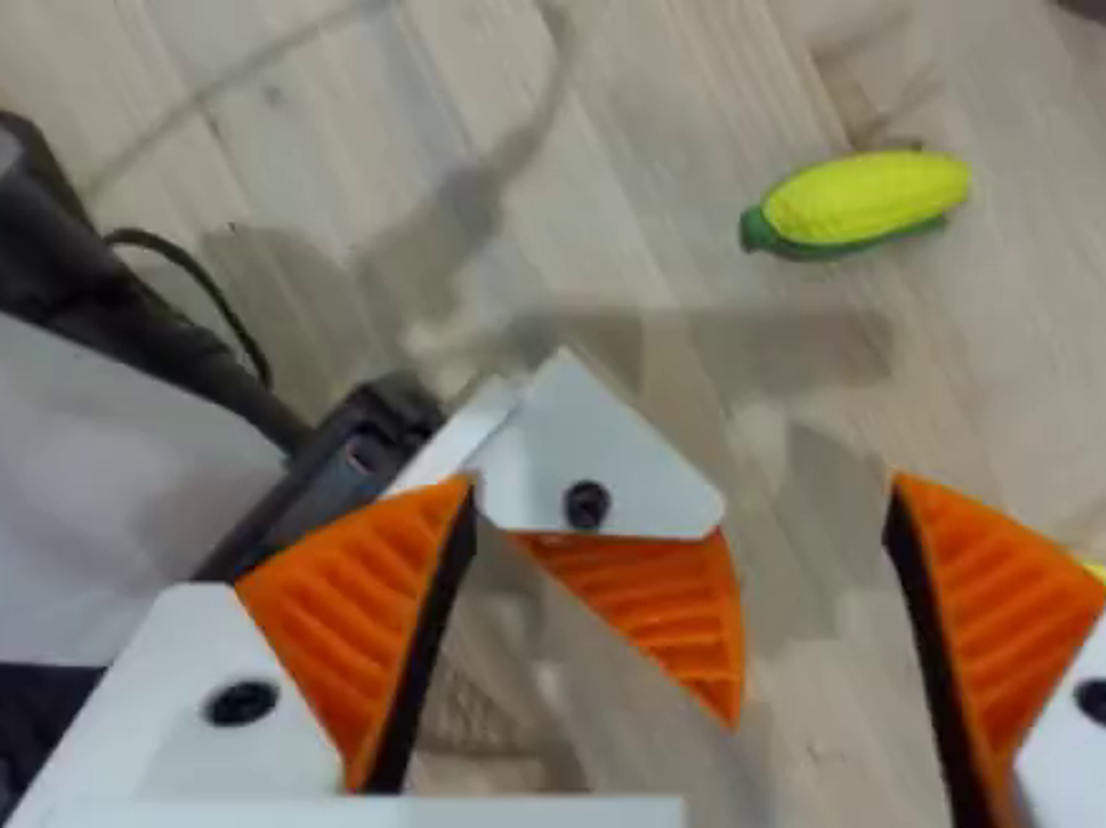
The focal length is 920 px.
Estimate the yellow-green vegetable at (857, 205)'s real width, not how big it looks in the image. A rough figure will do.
I'd say 0.04 m.
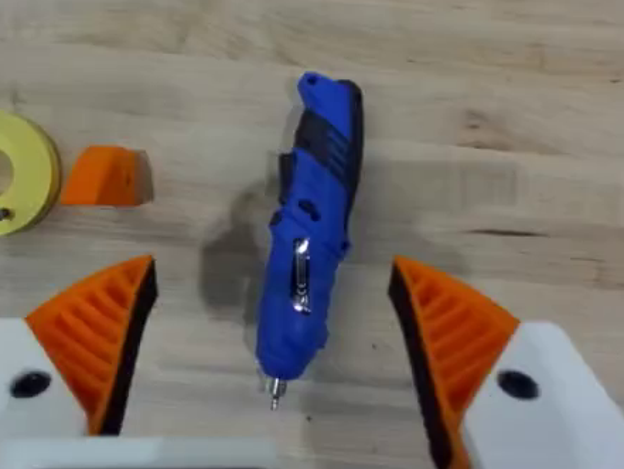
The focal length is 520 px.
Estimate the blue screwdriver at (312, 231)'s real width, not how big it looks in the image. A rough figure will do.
I'd say 0.05 m.
